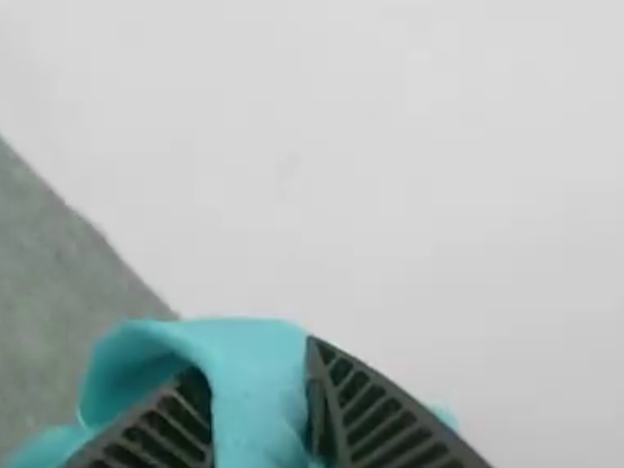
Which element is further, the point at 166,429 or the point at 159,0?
the point at 159,0

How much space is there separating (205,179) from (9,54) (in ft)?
0.626

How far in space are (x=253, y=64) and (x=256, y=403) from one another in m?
0.413

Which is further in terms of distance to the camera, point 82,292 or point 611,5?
point 82,292

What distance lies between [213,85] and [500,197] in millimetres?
213

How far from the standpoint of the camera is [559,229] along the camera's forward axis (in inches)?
18.22

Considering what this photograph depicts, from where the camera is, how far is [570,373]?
494mm

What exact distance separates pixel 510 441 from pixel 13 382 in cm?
34.1

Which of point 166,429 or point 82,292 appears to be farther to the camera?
point 82,292

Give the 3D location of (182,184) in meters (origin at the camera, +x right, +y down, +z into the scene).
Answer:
(-0.099, -0.038, 0.571)

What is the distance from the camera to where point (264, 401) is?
0.383ft

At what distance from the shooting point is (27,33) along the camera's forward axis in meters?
0.576

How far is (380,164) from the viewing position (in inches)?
19.50

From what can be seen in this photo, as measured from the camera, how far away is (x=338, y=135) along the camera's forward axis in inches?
19.63

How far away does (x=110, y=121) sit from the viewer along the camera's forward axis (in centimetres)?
57.5

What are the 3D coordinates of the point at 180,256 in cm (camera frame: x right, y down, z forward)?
(-10.4, 1.8, 59.2)

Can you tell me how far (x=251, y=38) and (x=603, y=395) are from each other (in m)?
0.331

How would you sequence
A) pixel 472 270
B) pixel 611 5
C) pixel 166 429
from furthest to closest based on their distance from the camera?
pixel 472 270 → pixel 611 5 → pixel 166 429

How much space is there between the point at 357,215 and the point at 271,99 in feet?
0.330

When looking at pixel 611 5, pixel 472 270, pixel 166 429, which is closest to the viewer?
pixel 166 429

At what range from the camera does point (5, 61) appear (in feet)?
1.951

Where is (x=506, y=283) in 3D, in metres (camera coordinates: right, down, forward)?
(0.129, 0.033, 0.491)

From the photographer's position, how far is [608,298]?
0.466 m
